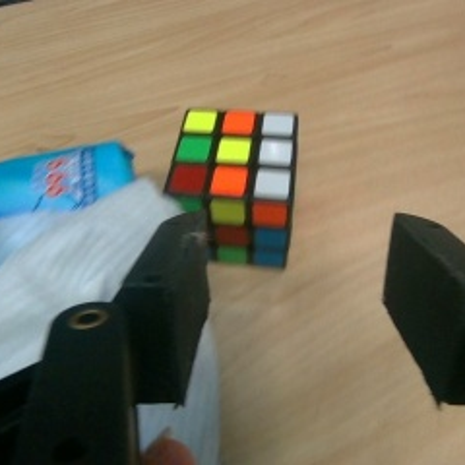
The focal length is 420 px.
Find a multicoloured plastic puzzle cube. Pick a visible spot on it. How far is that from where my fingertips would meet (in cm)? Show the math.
Where the fingertips would meet: at (295, 261), depth ≈ 11.4 cm
Multicoloured plastic puzzle cube: at (233, 175), depth ≈ 18.3 cm
Ahead = object depth − fingertip depth = 18.3 − 11.4 = 6.9 cm
Right of the fingertips ≈ -2.1 cm
Down from the fingertips ≈ -3.2 cm
Total distance = √(ahead² + right² + down²) = √(6.9² + (-2.1)² + (-3.2)²) = 7.9 cm
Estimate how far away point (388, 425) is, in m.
0.179
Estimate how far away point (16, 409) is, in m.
0.065
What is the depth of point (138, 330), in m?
0.074
